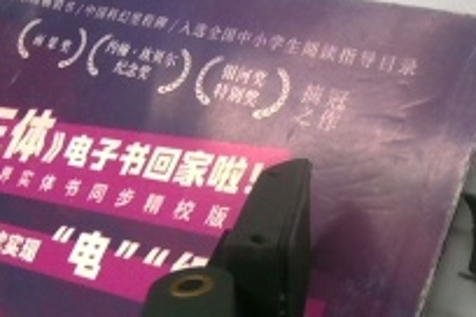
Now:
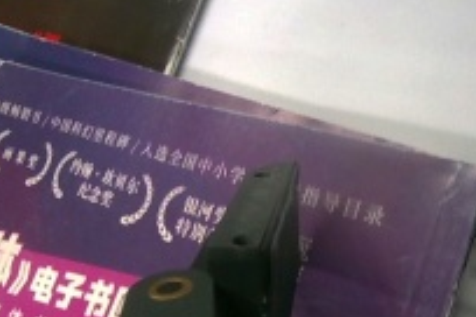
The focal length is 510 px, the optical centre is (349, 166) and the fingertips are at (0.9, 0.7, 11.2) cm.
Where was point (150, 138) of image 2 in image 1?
[188, 18]
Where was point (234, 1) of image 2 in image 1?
out of view
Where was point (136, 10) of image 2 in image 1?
out of view
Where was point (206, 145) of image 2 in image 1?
[245, 20]
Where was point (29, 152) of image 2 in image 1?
[61, 38]
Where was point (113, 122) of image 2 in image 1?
[150, 6]
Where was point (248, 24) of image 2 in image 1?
out of view
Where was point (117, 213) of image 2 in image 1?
[155, 84]
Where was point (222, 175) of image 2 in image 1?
[262, 44]
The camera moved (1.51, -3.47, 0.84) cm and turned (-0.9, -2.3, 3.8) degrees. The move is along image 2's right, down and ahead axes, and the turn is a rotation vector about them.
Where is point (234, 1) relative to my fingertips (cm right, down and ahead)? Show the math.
Match in image 1: out of view, so can't triangulate
Depth by eye ≈ 16.2 cm
Right of the camera = (x − centre x) × depth / focal length = (234 − 349) × 16.2 / 510 = -3.7 cm
Down from the camera = (y − centre y) × depth / focal length = (1 − 166) × 16.2 / 510 = -5.2 cm
Offset = (right, down, depth) − fingertips = (-3.7, -5.2, 16.2) − (0.9, 0.7, 11.2) = (-4.6, -5.9, 5.0) cm
Between the fingers? no
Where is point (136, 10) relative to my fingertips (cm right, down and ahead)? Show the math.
Match in image 1: out of view, so can't triangulate
Depth by eye ≈ 17.9 cm
Right of the camera = (x − centre x) × depth / focal length = (136 − 349) × 17.9 / 510 = -7.5 cm
Down from the camera = (y − centre y) × depth / focal length = (10 − 166) × 17.9 / 510 = -5.5 cm
Offset = (right, down, depth) − fingertips = (-7.5, -5.5, 17.9) − (0.9, 0.7, 11.2) = (-8.4, -6.2, 6.7) cm
Between the fingers? no
